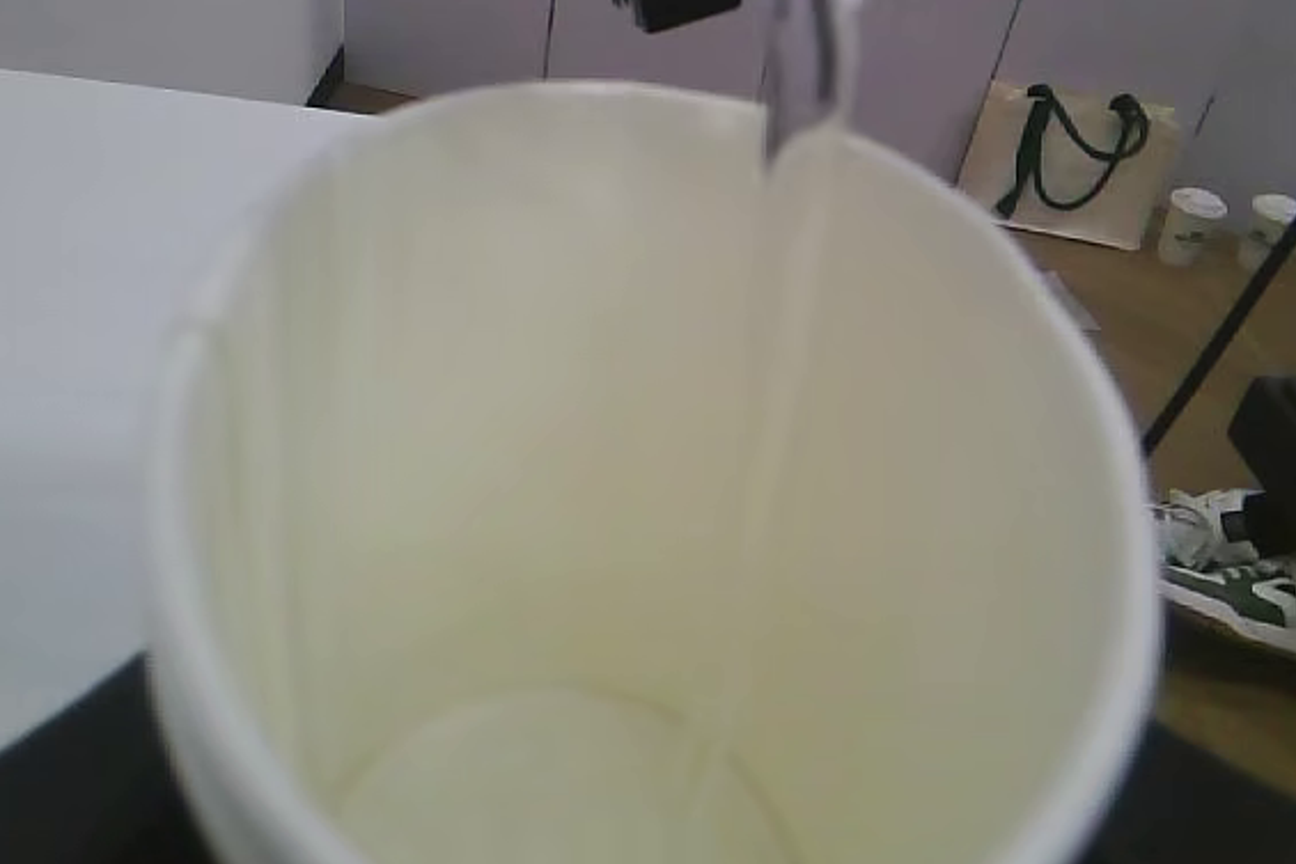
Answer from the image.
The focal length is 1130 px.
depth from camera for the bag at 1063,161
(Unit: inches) about 84.7 in
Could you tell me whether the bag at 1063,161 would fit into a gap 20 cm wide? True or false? false
